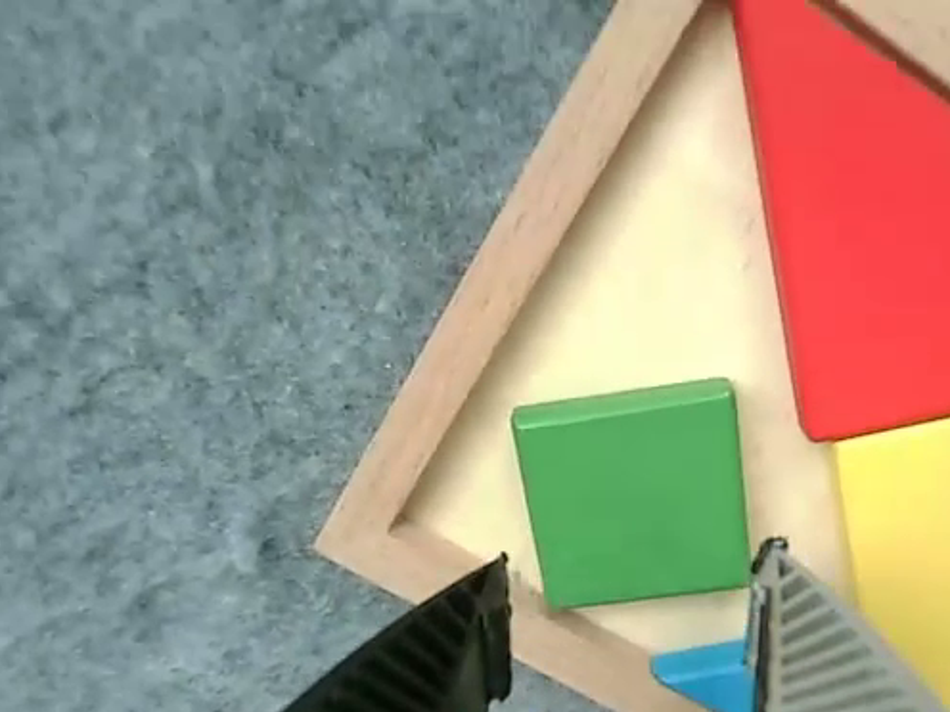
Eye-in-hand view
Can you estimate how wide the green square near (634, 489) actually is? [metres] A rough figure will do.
Approx. 0.03 metres.
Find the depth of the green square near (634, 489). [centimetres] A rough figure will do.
Approx. 14 centimetres.
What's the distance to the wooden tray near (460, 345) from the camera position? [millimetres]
Approx. 135 millimetres.
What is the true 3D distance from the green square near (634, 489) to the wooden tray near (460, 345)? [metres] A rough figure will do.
Approx. 0.04 metres.
